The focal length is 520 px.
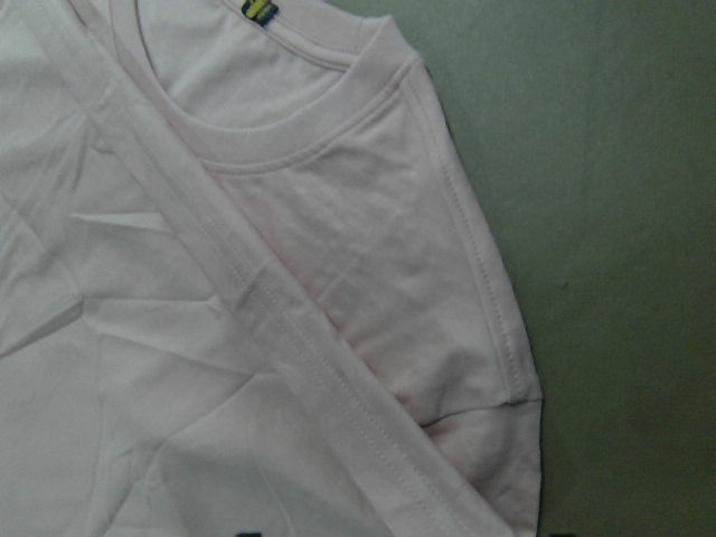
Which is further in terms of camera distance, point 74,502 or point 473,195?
point 74,502

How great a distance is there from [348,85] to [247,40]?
0.189 ft

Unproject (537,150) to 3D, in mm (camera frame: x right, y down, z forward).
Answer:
(63, -41, 182)

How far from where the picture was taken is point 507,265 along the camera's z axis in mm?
184

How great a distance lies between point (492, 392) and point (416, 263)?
0.175 feet

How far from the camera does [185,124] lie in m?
0.241

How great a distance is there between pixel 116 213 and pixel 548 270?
200 millimetres

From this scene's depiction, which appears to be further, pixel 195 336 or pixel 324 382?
pixel 195 336

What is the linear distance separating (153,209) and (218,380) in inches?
3.40

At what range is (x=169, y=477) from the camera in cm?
23.1

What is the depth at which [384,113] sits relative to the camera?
0.204m

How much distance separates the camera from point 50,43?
0.279 meters

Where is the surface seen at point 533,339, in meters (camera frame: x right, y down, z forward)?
(0.060, 0.025, 0.179)

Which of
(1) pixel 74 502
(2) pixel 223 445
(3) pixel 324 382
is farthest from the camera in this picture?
(1) pixel 74 502

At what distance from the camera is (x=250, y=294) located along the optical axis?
0.707 ft

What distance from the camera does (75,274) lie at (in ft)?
0.853

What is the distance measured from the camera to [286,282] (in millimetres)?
209

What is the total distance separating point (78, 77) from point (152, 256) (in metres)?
0.108

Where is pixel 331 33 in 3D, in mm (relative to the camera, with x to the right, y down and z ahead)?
(-12, -98, 216)

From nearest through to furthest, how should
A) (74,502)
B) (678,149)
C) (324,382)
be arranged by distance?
(678,149) → (324,382) → (74,502)

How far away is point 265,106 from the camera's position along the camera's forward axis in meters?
0.226

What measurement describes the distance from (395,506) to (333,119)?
0.492ft
